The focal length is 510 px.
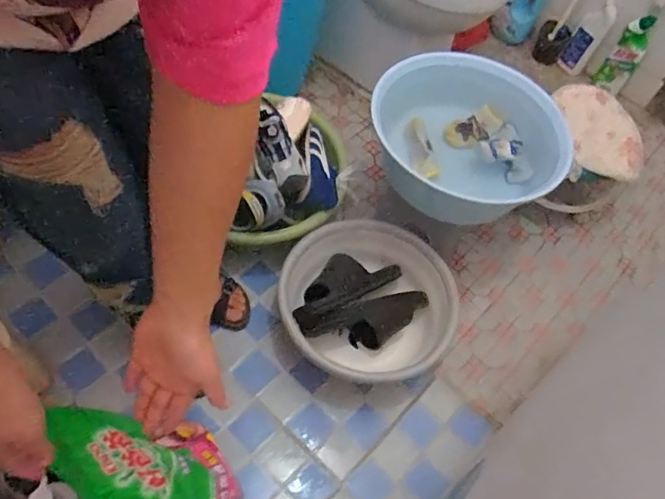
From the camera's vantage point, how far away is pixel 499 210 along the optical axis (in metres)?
1.046

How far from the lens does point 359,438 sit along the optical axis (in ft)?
3.230

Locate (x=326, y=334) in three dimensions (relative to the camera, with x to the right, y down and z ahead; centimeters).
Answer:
(-1.2, 18.4, 108.0)

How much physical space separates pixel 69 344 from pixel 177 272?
2.400 feet

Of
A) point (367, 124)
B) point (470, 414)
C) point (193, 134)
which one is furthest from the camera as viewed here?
point (367, 124)

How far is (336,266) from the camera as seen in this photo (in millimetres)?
1113

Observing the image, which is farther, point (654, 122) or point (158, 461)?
point (654, 122)

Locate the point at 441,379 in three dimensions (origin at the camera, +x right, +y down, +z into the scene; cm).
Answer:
(23.9, 28.6, 109.4)

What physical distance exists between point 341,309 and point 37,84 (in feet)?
2.390

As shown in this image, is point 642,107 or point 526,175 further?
point 642,107

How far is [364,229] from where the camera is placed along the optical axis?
114.7 centimetres

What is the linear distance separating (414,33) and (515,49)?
0.478 metres

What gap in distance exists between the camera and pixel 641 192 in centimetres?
140.6

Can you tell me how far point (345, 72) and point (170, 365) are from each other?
1.271m

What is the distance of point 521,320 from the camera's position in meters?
1.265

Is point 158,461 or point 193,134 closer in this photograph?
point 193,134

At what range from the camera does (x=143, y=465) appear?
0.683 metres

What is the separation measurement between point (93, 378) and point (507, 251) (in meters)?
1.031

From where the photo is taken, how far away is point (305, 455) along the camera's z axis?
927 mm

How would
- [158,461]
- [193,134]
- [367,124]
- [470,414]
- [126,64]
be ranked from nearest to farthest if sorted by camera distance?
1. [193,134]
2. [126,64]
3. [158,461]
4. [470,414]
5. [367,124]

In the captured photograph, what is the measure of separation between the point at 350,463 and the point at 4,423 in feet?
2.187

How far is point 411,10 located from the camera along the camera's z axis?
1.437 m

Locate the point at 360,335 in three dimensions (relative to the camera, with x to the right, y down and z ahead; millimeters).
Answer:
(60, 184, 1069)
